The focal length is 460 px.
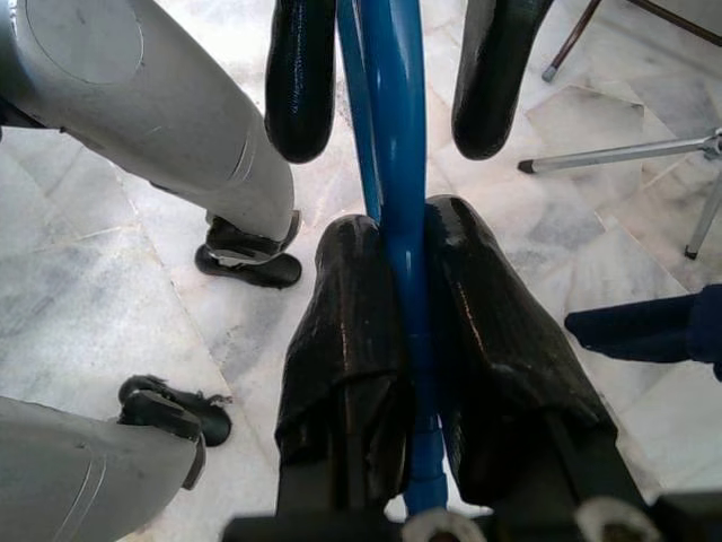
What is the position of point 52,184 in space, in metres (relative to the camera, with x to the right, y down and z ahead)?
(-0.551, -0.142, 0.802)

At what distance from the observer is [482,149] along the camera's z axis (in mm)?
107

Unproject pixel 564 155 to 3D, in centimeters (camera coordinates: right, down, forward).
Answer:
(43.9, -23.6, 98.0)

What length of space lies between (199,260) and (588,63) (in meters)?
0.974

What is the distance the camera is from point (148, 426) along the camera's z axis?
1.230 feet

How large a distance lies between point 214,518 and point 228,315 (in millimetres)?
310

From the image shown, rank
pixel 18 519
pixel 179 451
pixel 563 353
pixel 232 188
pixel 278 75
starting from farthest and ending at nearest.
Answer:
pixel 179 451
pixel 232 188
pixel 18 519
pixel 278 75
pixel 563 353

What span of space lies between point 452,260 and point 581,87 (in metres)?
1.155

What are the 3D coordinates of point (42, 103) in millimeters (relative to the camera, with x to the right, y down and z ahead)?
(-149, -75, 209)

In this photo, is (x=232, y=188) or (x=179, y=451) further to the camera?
(x=179, y=451)

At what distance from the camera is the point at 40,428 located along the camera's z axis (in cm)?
24.4

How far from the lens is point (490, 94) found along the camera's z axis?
0.328 feet

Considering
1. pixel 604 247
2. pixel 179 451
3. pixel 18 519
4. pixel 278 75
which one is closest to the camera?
pixel 278 75

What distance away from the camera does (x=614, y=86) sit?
1.046m

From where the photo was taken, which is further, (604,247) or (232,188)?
(604,247)

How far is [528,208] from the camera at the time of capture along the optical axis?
93.5 cm

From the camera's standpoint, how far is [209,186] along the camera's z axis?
29.6cm

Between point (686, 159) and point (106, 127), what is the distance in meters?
1.164

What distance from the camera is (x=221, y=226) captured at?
427mm

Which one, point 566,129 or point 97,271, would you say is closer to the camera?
point 97,271

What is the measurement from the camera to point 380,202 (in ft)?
0.265

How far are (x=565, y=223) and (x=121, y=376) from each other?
877mm

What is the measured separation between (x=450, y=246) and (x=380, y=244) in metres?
0.012
